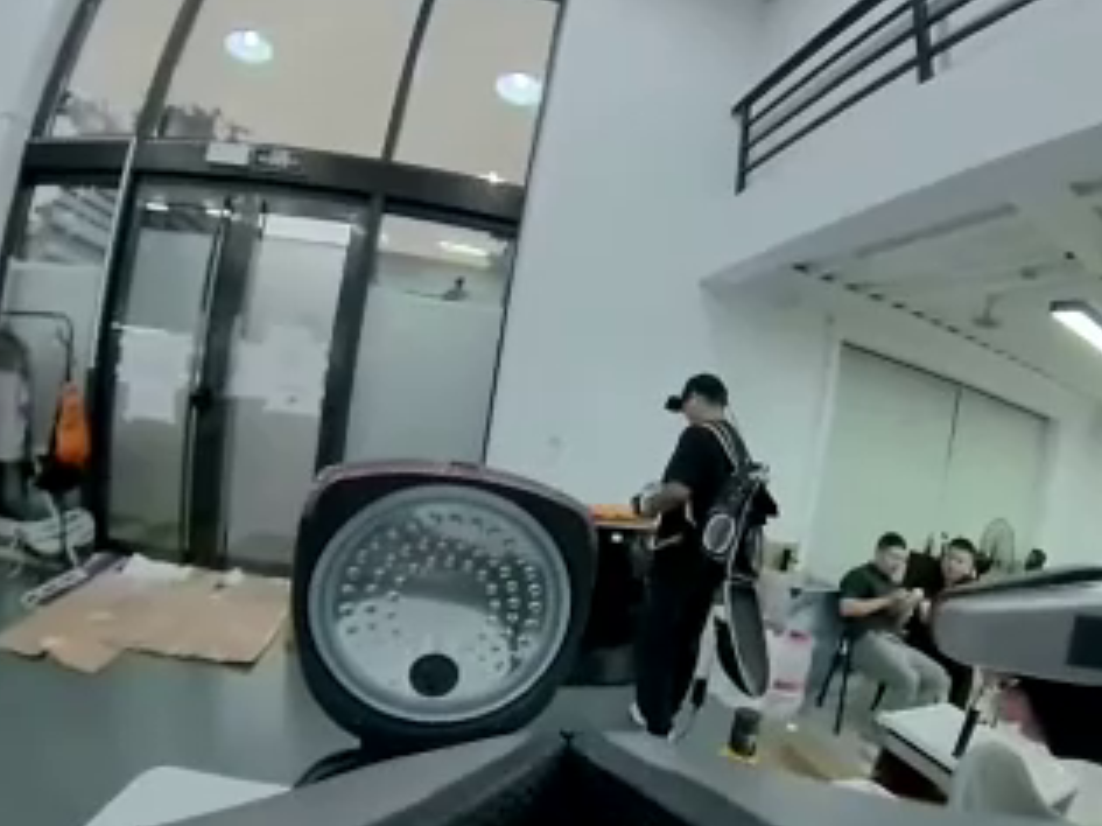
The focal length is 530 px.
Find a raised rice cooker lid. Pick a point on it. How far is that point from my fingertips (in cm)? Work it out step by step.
Where the fingertips would meet: at (599, 717), depth ≈ 11.0 cm
Raised rice cooker lid: at (442, 600), depth ≈ 45.8 cm
Forward = object depth − fingertip depth = 45.8 − 11.0 = 34.8 cm
Right of the fingertips ≈ -11.5 cm
Down from the fingertips ≈ 5.9 cm
Straight-line distance = √(forward² + right² + down²) = √(34.8² + (-11.5)² + 5.9²) = 37.1 cm
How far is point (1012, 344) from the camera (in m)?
3.602
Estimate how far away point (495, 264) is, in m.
3.209
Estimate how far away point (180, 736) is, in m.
1.563
